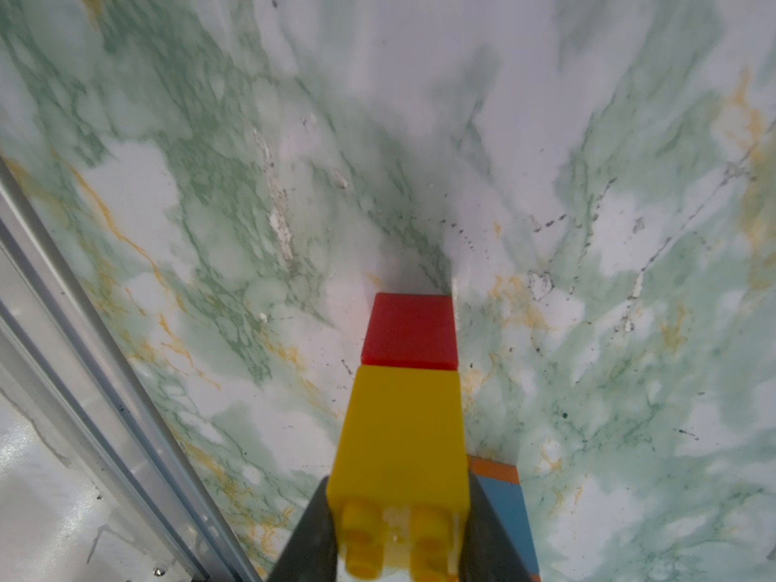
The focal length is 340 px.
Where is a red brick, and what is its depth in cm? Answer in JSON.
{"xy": [410, 332], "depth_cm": 12.0}
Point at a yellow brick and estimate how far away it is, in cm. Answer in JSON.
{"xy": [402, 441], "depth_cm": 8.6}
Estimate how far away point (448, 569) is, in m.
0.077
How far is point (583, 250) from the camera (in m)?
0.127
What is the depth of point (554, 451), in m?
0.181
